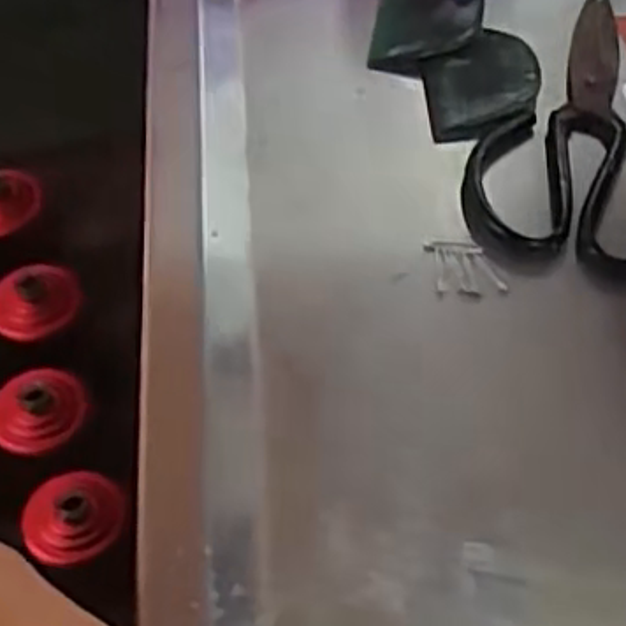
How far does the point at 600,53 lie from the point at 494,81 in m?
0.074

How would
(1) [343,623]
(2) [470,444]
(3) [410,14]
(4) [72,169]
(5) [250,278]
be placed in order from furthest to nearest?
1. (4) [72,169]
2. (3) [410,14]
3. (5) [250,278]
4. (2) [470,444]
5. (1) [343,623]

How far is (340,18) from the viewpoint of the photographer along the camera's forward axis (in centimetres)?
53.4

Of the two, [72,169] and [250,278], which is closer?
[250,278]

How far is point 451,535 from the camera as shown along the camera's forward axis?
373mm

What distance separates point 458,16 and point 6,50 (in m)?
1.049

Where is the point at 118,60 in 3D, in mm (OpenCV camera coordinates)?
(-248, -328, 1393)

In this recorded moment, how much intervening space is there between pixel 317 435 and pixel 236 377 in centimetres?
4.3

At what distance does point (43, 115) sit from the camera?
140.4cm

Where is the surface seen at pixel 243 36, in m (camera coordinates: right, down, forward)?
(-0.033, -0.139, 0.529)

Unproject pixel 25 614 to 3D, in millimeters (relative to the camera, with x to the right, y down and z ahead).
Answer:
(-75, 80, 281)

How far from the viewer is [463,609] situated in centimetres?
35.7

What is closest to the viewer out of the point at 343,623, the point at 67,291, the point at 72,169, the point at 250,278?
the point at 343,623

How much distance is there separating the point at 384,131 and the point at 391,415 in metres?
0.158

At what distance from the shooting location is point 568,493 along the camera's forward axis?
0.387 m

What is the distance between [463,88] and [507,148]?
0.038 metres

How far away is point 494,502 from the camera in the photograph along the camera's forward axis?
1.252 ft

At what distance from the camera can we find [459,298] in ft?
1.439

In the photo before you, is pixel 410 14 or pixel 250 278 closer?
pixel 250 278

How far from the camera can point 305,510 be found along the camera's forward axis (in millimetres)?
377

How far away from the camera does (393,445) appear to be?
0.393 meters

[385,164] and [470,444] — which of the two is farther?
[385,164]

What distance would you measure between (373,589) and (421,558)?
0.021 m
